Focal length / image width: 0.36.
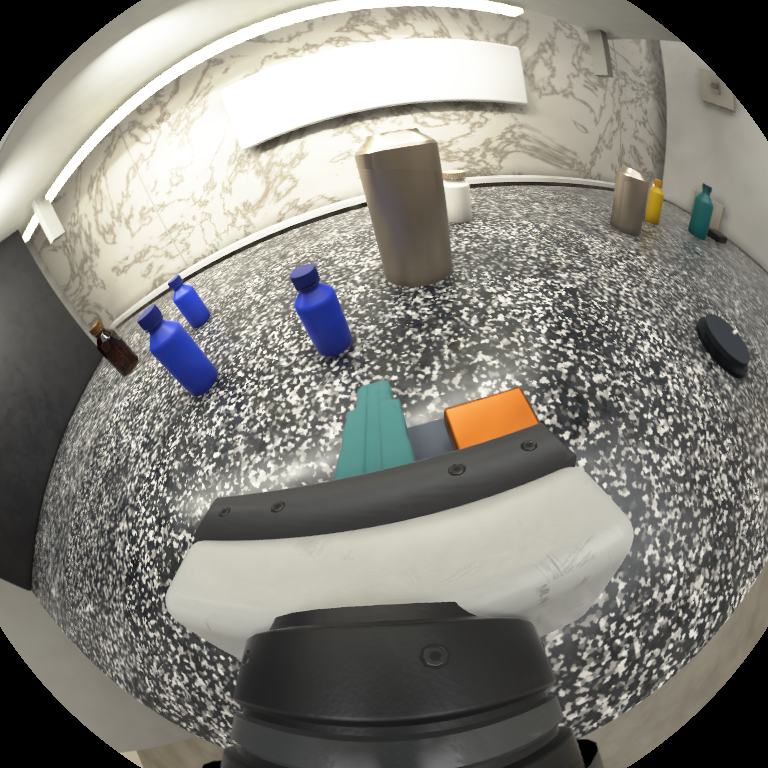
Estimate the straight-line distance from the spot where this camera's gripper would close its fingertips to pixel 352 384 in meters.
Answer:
0.060

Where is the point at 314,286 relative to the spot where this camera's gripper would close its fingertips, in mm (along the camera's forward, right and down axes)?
(30, -54, -92)

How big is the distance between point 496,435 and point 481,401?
0.024 meters

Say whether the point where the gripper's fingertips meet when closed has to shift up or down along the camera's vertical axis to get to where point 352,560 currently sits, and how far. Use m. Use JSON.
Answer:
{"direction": "down", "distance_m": 0.025}

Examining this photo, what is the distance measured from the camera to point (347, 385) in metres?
0.240

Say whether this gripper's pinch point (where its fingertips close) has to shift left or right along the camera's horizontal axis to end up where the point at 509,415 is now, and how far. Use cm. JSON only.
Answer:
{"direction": "right", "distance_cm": 7.5}

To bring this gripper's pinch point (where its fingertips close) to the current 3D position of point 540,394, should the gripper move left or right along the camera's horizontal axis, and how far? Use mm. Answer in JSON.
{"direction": "right", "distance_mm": 128}

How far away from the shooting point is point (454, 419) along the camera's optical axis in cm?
15.0

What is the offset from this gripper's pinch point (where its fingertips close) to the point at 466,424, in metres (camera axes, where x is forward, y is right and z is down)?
(-0.039, 0.050, 0.012)

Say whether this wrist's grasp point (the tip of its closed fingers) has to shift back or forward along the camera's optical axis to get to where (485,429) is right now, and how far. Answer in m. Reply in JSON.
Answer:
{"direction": "back", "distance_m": 0.043}

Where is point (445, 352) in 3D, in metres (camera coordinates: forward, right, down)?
(0.240, 0.055, -0.028)

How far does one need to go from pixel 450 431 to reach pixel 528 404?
0.163 feet

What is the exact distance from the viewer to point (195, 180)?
0.529 metres

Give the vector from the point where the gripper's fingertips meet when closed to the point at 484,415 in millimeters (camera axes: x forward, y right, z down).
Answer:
(-38, 61, 8)

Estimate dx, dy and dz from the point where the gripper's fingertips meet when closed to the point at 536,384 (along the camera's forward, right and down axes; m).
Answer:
(0.013, 0.128, -0.010)

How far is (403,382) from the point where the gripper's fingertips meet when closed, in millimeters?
50

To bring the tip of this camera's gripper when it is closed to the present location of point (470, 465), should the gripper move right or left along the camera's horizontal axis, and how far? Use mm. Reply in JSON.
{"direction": "right", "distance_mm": 27}

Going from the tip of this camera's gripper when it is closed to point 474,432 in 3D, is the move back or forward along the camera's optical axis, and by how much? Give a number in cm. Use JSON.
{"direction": "back", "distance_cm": 4.3}

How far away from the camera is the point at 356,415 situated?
13.9 cm

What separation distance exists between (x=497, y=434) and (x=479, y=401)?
0.93 inches
